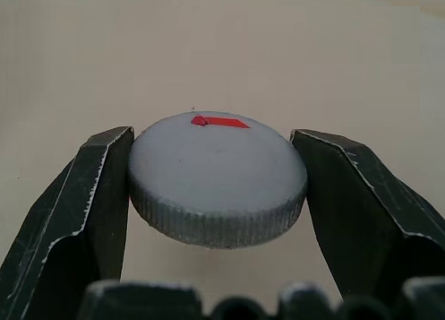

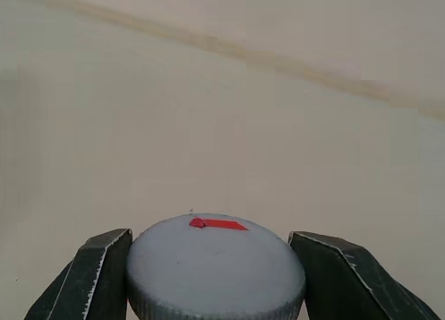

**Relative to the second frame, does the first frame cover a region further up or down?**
down

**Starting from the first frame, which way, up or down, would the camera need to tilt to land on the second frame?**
up

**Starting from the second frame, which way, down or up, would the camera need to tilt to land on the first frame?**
down

